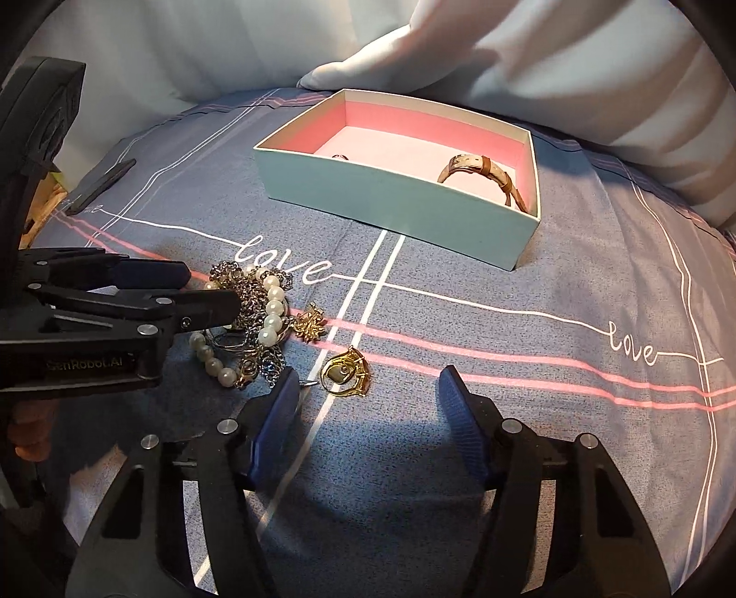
Camera distance of the surface at column 487, row 258?
=> Looks like 17.2 cm.
Ranking the surface at column 444, row 133 and the surface at column 158, row 163 by distance from the camera, which comes out farther?
=> It's the surface at column 158, row 163.
What's the range from the camera to the surface at column 349, row 365?
=> Approximately 13.7 cm.
